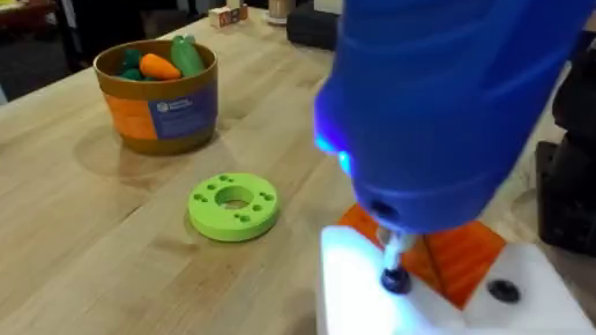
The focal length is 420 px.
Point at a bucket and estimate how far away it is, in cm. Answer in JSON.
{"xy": [162, 110], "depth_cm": 46.2}
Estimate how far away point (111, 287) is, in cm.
34.9
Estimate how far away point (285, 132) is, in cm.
56.5
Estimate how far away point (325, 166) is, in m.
0.503
